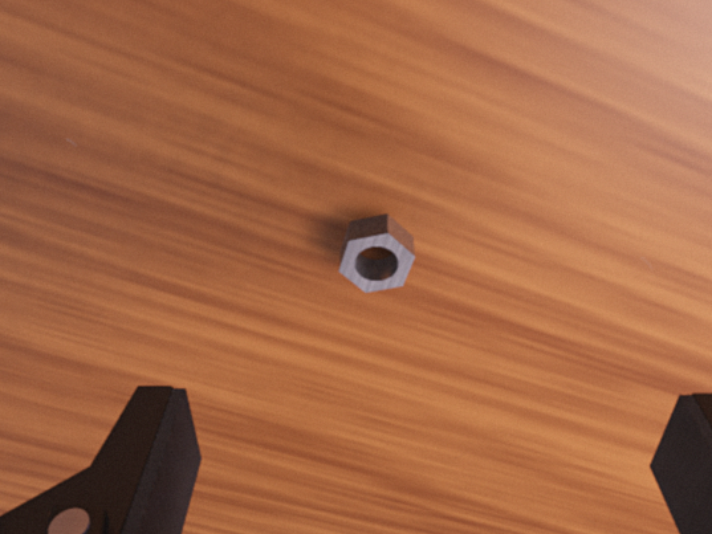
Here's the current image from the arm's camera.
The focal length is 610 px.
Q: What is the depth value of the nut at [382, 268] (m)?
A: Approximately 0.152 m.
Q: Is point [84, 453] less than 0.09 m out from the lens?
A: No.
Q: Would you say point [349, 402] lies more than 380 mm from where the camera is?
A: No.
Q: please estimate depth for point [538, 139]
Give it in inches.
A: Approximately 5.3 in.
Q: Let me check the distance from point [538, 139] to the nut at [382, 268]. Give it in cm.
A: Approximately 4.7 cm.
